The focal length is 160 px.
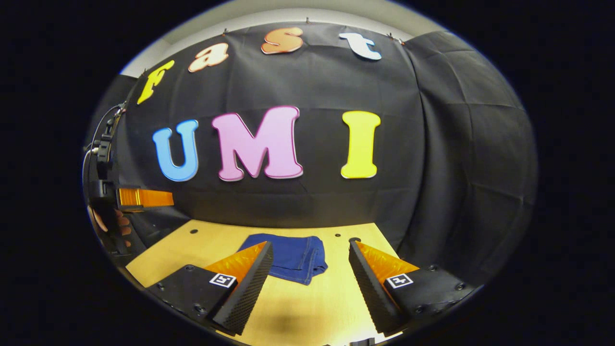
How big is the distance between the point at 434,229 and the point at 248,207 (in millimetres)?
912

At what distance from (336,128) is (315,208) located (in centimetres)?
40.6

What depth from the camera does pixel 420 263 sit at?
538 mm

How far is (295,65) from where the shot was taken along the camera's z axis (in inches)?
19.05

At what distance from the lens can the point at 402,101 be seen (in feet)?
1.77

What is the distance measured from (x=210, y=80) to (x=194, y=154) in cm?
40.8

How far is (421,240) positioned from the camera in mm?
581

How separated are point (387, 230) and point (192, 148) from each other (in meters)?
1.12

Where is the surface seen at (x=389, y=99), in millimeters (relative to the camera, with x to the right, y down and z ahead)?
(365, -393, 538)

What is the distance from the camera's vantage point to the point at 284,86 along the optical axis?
0.51 m

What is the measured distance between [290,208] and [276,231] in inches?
6.61

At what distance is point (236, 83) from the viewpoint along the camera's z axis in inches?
19.22

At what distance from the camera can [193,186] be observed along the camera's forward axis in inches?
24.55

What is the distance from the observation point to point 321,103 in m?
0.54

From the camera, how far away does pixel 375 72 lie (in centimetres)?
49.8

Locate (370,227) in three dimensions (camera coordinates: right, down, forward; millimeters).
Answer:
(326, 300, 728)

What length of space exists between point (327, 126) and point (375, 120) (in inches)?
8.22

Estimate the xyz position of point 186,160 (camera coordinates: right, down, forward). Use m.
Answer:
(-0.586, -0.090, 0.568)
